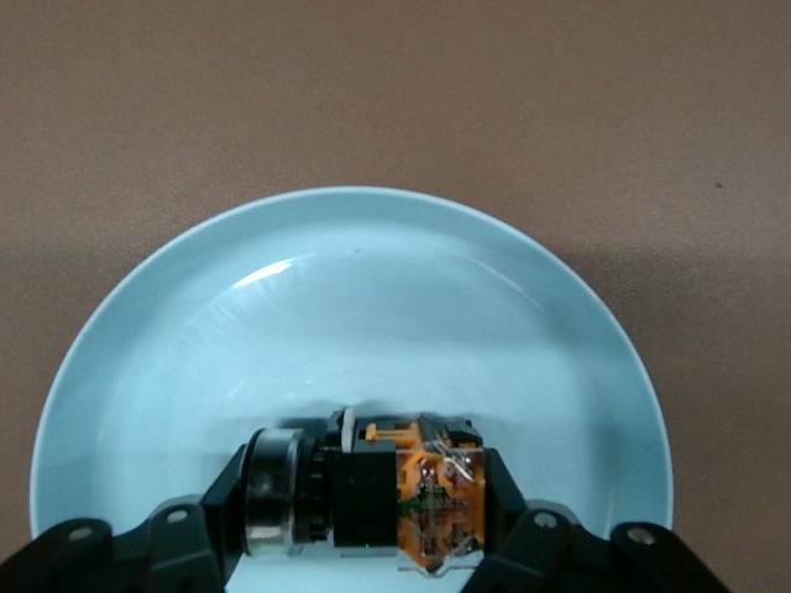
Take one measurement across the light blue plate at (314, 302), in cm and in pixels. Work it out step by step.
True size ≈ 16.4 cm
Opposite edges: (64, 361), (639, 361)
Apparent size = 639 - 64 = 575 px
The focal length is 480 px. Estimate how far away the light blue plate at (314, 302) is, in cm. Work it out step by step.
Depth = focal length × true size / apparent size = 480 × 16.4 / 575 = 13.7 cm
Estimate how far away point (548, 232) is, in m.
0.154
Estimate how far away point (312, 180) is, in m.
0.151
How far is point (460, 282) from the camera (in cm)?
14.3
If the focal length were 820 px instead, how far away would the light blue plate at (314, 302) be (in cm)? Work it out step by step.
Depth = focal length × true size / apparent size = 820 × 16.4 / 575 = 23.4 cm
